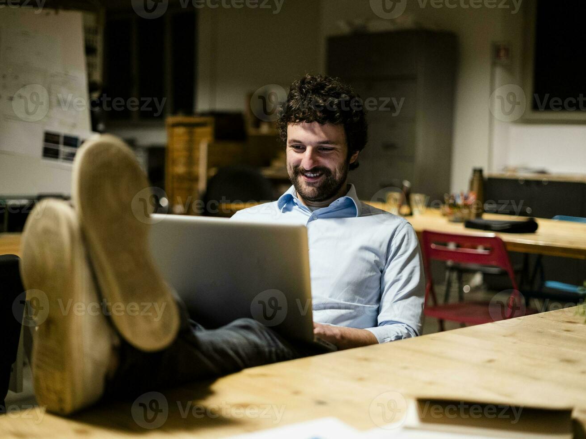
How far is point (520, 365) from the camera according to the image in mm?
1237

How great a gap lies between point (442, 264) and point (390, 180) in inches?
42.5

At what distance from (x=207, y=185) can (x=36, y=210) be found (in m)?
4.23

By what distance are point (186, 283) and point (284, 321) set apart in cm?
22

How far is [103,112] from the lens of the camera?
11250mm

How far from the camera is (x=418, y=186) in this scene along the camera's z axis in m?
6.78

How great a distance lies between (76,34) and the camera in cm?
419

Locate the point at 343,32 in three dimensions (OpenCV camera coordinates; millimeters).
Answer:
(542, -2003, 7440)

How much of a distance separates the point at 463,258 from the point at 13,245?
203 cm

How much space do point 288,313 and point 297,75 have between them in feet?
25.3

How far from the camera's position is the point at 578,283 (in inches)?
217

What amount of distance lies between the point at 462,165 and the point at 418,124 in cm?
69

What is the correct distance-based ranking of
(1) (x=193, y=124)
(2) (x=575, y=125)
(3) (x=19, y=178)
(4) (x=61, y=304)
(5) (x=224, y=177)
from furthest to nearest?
(1) (x=193, y=124) > (2) (x=575, y=125) > (5) (x=224, y=177) > (3) (x=19, y=178) > (4) (x=61, y=304)

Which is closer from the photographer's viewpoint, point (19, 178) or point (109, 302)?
point (109, 302)

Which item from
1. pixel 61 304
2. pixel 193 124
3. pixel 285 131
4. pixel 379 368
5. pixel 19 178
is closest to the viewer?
pixel 61 304

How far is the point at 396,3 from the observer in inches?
285

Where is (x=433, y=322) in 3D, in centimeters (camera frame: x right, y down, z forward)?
(96, 71, 475)

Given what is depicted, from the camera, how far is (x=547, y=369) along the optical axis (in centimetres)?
121

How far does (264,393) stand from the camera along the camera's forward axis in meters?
1.09

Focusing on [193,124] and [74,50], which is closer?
[74,50]

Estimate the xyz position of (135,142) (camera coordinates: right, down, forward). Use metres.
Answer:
(-2.44, -1.20, 10.83)

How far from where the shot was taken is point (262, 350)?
1257 mm
